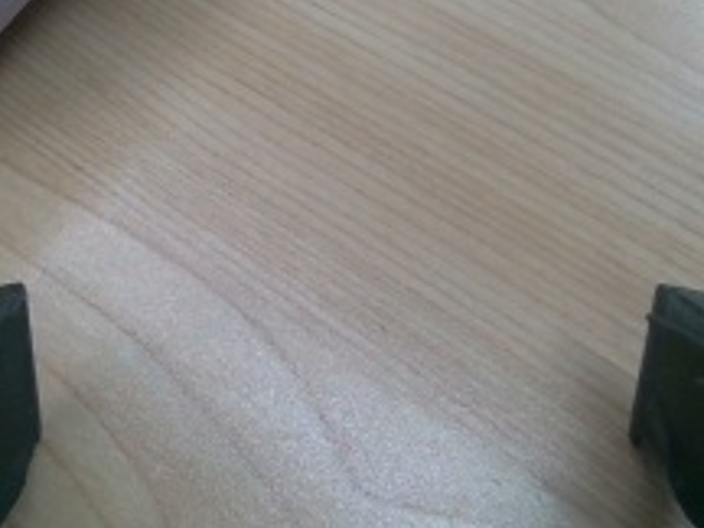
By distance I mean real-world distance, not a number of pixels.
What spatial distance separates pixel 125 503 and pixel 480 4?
11.5 cm

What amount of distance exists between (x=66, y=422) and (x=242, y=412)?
1.00 inches

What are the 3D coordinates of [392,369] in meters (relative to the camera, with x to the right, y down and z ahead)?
(0.006, 0.016, 0.106)

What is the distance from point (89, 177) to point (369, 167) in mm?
48

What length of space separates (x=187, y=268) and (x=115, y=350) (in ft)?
0.057

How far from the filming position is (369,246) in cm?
11.6

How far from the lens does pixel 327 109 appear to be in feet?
0.426

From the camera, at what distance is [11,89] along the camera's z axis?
12.6 cm

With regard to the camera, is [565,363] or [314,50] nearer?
[565,363]

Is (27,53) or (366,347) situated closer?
(366,347)

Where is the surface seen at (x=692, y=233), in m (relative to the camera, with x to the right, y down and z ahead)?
(0.056, -0.005, 0.123)

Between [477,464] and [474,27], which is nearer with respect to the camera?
[477,464]

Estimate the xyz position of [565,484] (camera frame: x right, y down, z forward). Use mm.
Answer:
(29, 30, 100)

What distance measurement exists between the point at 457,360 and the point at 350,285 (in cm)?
2.0

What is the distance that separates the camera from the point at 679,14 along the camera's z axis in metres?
0.150

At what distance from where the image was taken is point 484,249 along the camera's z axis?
11.8 centimetres

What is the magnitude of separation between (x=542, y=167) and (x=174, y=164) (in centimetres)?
6.4

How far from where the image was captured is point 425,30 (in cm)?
14.2

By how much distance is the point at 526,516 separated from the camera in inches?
3.84

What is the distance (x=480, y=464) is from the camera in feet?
0.329

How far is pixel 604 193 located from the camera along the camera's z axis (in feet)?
0.413
